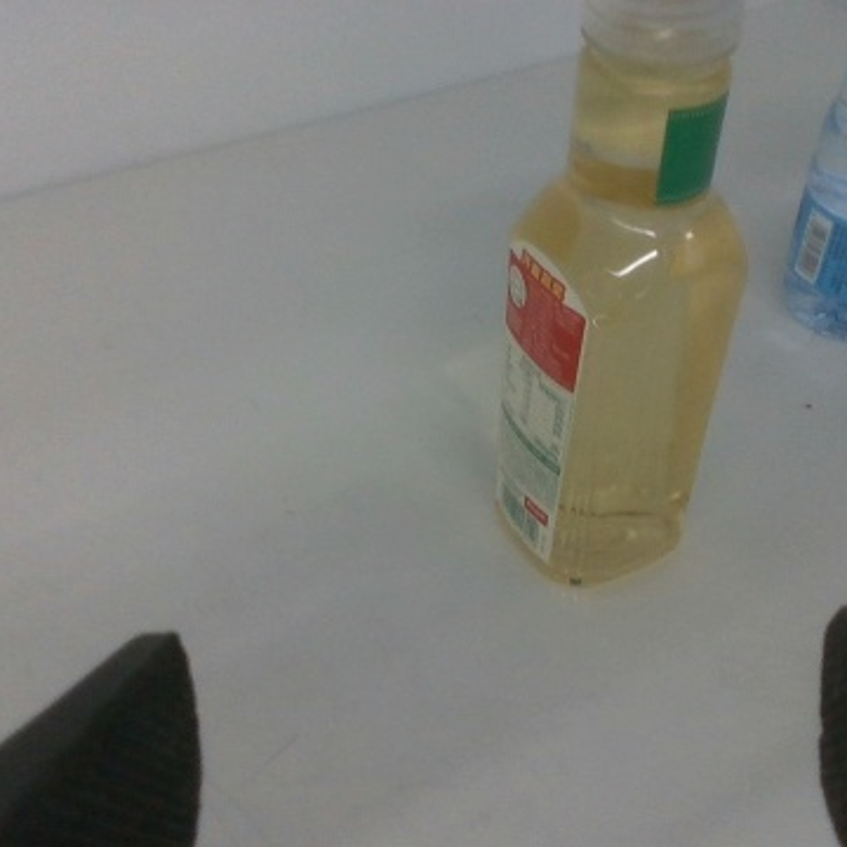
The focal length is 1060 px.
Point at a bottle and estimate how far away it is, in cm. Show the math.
Position in the image: (624, 250)
Endpoints: (510, 284), (740, 297)
Size in pixels = √((740 - 510)² + (297 - 284)²) = 230 px
Real size ≈ 6.9 cm
Depth = focal length · real size / size in pixels = 1060 · 6.9 / 230 = 31.8 cm
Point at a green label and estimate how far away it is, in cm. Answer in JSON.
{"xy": [692, 125], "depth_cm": 27.2}
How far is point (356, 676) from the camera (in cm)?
35.2
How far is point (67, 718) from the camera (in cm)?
9.5
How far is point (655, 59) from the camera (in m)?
0.261
